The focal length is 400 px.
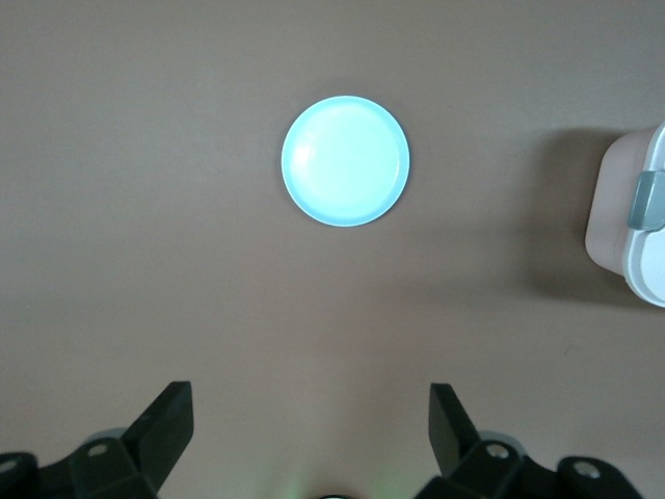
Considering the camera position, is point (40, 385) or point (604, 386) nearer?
point (604, 386)

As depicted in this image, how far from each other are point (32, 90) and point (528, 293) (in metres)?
0.814

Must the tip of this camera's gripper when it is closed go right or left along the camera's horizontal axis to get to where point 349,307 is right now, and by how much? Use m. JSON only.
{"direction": "right", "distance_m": 0.032}

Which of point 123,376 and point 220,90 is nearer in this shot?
point 220,90

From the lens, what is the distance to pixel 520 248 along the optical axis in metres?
0.610

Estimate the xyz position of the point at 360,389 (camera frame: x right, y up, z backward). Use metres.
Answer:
(0.040, -0.222, -0.661)

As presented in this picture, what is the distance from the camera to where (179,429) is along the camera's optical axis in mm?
140

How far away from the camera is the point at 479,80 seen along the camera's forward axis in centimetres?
57.2

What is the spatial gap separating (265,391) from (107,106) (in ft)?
1.668

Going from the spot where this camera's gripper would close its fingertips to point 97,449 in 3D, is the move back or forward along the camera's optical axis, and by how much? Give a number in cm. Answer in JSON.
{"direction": "back", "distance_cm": 6.0}

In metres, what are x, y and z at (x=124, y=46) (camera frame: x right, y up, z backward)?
(-0.310, 0.304, -0.584)

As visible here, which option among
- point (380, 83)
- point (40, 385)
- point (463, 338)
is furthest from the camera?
point (40, 385)

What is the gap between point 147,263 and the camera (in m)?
0.639

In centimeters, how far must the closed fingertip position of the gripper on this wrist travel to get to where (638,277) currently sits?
46.8

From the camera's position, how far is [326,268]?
2.063ft

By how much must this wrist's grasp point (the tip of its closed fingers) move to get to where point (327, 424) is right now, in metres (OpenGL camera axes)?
(-0.003, -0.224, -0.510)

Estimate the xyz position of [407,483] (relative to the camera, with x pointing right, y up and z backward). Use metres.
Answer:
(0.124, -0.395, -0.688)

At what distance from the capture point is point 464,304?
0.629 meters

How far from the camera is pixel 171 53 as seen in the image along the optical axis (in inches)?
22.96

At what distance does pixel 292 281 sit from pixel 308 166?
0.584 ft

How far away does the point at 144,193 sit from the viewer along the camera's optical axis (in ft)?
2.035

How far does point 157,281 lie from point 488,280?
1.716ft

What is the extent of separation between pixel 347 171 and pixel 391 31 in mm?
203

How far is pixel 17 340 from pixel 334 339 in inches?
21.02

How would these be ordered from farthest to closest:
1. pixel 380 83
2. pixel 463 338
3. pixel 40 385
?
pixel 40 385
pixel 463 338
pixel 380 83

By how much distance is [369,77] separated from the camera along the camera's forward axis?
1.896ft

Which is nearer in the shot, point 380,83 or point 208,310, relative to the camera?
point 380,83
